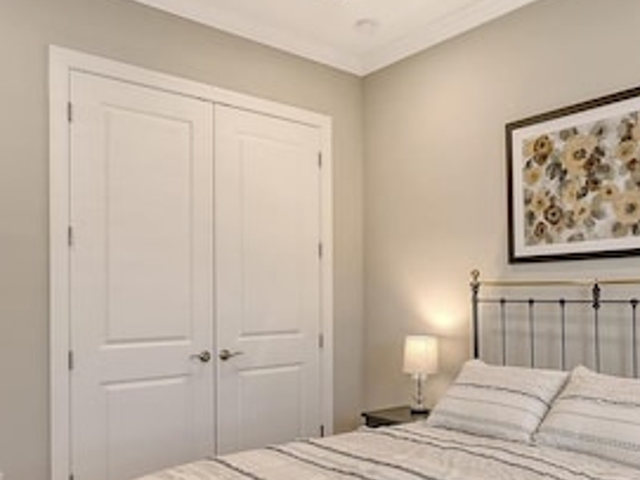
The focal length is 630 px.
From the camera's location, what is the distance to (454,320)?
3.55m

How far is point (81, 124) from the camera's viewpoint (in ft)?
10.8

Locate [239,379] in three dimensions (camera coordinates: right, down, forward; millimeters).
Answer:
(-439, 816, 3696)

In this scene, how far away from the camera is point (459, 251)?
3556 millimetres

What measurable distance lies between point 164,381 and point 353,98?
7.26 feet

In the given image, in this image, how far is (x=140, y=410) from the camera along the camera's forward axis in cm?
334

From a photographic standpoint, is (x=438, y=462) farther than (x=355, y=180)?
No

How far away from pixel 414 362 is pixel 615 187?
4.60 ft

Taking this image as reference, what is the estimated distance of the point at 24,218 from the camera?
310cm

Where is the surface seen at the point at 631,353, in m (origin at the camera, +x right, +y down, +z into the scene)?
(1.42, 0.51, 2.64)

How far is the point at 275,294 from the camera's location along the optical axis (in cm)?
386

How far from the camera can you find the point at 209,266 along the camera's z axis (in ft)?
11.9

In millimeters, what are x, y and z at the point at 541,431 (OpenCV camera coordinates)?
(891, 763, 2355)

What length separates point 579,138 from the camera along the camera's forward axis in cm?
289

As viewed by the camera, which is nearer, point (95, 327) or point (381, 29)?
point (95, 327)

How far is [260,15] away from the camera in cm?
375

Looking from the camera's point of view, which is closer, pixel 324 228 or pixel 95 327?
pixel 95 327

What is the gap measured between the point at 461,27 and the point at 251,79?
126 centimetres

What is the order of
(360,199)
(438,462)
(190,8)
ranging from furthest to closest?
1. (360,199)
2. (190,8)
3. (438,462)

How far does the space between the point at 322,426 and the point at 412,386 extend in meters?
0.65

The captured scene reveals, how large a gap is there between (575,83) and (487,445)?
1.78m

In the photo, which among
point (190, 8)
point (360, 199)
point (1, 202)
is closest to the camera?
point (1, 202)

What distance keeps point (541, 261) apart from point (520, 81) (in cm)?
96
